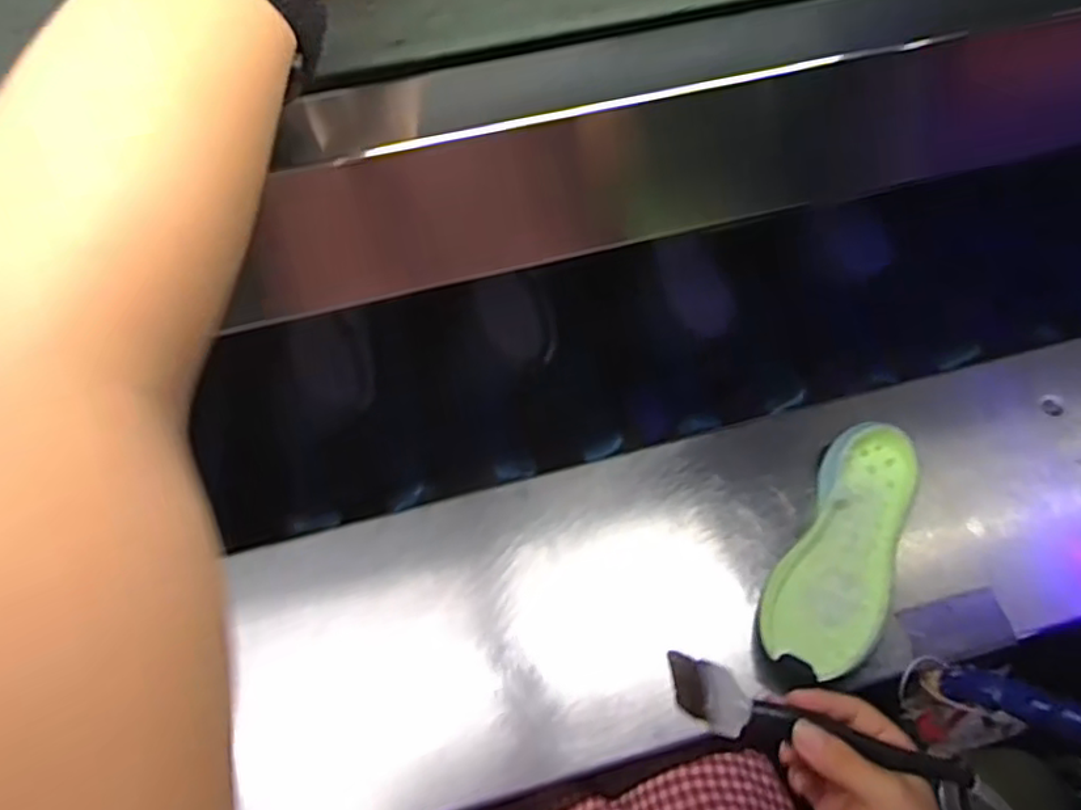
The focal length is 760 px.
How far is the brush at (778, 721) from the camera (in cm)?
41.9
